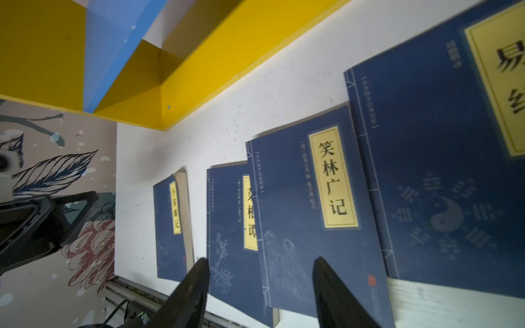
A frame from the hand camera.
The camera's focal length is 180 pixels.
Prompt: Determine where the yellow title label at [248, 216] lies with respect to the gripper's fingertips, reporting x, y, z in centimeters with camera axes x forward, y left, z up.
Response: (15.6, 1.6, -2.0)

Prompt: Relative to the point where the closed fingertips meet, find the position of the book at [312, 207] along the camera axes x forward, y left, z up. Give the answer in centimeters.
Response: (10.1, -5.5, 0.4)

